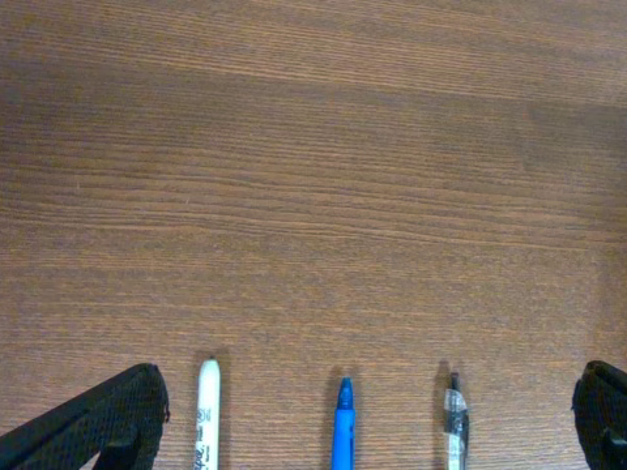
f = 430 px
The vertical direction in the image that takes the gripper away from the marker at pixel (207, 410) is up.
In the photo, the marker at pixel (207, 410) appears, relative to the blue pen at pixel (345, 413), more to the left.
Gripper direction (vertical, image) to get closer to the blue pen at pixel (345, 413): down.
